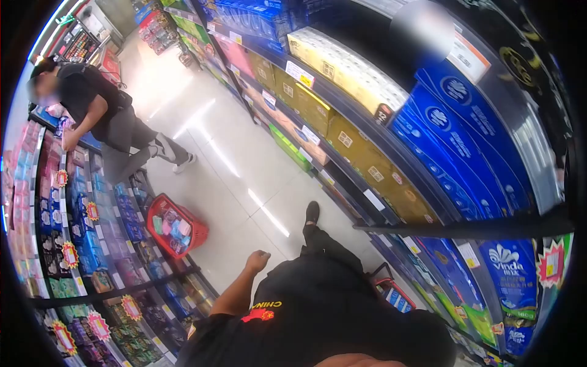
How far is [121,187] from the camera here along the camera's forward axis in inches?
42.06

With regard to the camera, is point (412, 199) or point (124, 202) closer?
point (412, 199)

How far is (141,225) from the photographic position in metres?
1.081

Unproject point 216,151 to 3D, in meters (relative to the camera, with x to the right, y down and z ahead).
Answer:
(-1.284, -0.509, 3.035)

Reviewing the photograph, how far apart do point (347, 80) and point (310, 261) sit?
46.4cm

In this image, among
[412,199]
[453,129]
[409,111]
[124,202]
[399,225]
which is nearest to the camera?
[453,129]

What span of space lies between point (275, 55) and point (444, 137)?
1.516 feet

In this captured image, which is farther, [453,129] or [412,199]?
[412,199]

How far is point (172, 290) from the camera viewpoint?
36.74 inches

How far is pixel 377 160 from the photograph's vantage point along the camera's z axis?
1.642 feet

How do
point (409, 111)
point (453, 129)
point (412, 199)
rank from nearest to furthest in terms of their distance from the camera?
point (453, 129) < point (409, 111) < point (412, 199)

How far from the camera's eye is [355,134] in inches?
20.59

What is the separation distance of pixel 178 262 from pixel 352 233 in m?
1.428

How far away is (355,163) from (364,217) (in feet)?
1.633

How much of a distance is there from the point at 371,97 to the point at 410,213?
393mm

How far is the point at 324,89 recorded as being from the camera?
41.0 cm

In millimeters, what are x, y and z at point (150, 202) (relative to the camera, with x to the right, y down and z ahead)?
(-1239, 181, 1309)

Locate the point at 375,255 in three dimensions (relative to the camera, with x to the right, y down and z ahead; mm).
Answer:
(670, 590, 1319)

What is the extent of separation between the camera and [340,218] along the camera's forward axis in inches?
52.98

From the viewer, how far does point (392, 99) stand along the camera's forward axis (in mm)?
298

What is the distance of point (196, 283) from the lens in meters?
1.249

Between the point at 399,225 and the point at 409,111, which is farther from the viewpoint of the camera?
the point at 399,225

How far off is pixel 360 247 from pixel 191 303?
137.7cm
